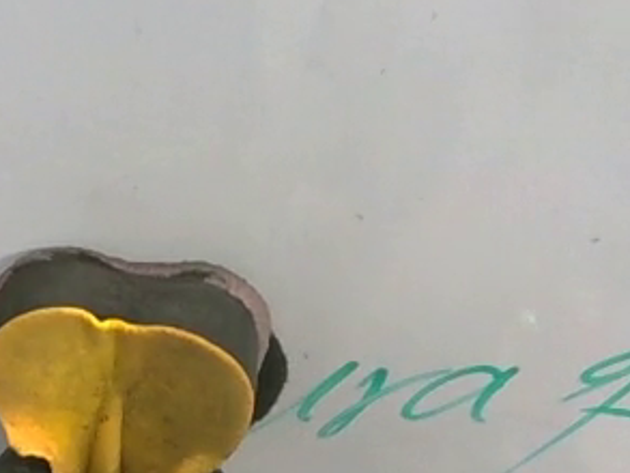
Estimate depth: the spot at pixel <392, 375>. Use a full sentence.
The camera depth at the spot at pixel <392, 375> is 152 millimeters.
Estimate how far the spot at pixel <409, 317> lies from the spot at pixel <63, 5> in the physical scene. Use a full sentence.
A string stretched from the spot at pixel <63, 5> to the spot at pixel <409, 317> would measure 70 millimeters.
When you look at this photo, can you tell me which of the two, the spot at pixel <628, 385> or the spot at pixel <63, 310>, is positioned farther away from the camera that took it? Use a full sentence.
Of the spot at pixel <628, 385> and the spot at pixel <63, 310>, the one farther from the camera is the spot at pixel <628, 385>.
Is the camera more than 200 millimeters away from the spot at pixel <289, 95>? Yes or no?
No.
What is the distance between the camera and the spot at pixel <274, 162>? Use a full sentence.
The image puts the spot at pixel <274, 162> at a depth of 125 millimeters.
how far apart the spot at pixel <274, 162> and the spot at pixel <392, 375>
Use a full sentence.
The straight-line distance between the spot at pixel <274, 162> and the spot at pixel <392, 375> is 45 millimeters.
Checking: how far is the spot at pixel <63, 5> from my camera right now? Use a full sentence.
The spot at pixel <63, 5> sits 107 millimeters from the camera.
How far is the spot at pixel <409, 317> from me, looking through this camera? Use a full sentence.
The estimated depth of the spot at pixel <409, 317> from the camera is 146 millimeters.
